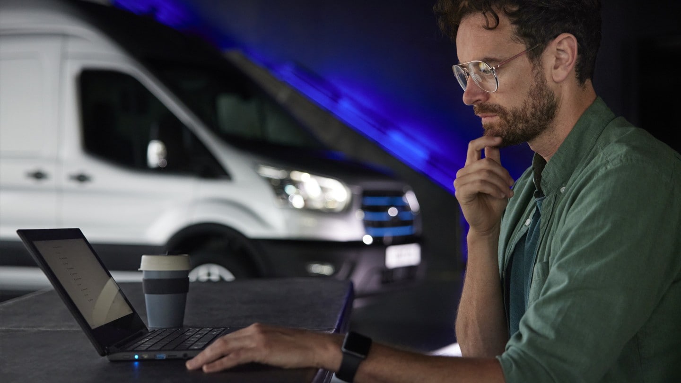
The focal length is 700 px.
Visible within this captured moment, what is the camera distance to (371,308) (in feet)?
16.4

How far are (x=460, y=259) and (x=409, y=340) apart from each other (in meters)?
2.84

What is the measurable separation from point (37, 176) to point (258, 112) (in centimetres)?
133

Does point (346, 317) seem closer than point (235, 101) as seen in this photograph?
Yes

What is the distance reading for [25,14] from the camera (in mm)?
4145

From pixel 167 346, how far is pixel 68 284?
20 cm

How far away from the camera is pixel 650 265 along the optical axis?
3.49 feet

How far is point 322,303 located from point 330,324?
25 centimetres

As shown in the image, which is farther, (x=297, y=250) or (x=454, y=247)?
(x=454, y=247)

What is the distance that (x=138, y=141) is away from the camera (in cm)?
402

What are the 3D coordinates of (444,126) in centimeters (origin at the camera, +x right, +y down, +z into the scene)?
(104, -66, 704)

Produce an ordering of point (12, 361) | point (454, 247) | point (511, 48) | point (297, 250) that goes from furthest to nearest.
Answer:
point (454, 247) > point (297, 250) > point (511, 48) > point (12, 361)

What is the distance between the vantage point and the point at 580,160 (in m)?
1.38

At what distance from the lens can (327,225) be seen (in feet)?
12.8

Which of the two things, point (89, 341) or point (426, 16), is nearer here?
point (89, 341)

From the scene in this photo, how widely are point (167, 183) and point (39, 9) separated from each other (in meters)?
1.30

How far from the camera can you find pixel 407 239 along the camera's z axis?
167 inches

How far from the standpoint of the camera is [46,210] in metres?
4.00

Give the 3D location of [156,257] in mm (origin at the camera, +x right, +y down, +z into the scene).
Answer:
(-356, 127, 1359)

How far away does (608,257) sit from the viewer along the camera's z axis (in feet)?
3.43

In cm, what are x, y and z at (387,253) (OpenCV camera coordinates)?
(27, 35, 404)

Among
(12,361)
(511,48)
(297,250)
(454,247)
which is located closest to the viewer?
(12,361)

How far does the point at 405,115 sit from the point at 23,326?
237 inches
